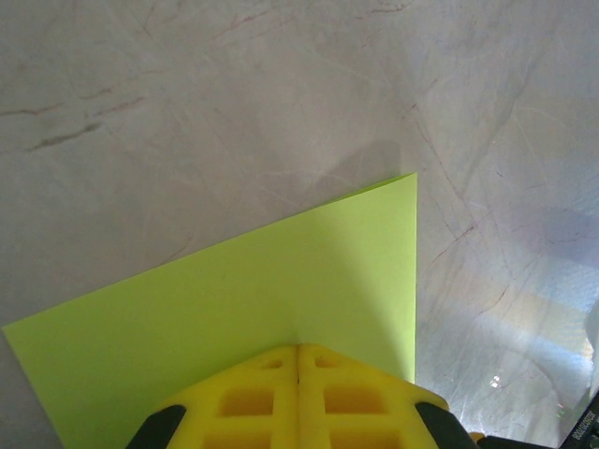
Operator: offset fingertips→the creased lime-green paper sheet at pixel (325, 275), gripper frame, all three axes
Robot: 0.7 cm right; 2.1 cm up; 0.9 cm forward
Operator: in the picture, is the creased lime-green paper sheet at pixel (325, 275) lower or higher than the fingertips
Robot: higher
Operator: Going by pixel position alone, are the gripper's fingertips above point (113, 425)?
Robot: yes
